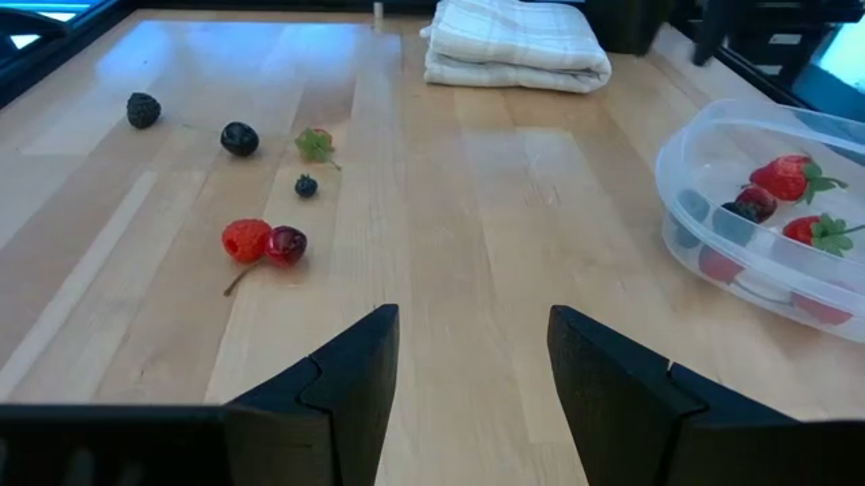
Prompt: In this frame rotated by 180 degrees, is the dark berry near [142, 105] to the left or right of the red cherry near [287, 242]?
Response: right

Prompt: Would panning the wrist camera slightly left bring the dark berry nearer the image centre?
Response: yes

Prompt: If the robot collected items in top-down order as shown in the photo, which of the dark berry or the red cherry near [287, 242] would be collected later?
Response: the red cherry

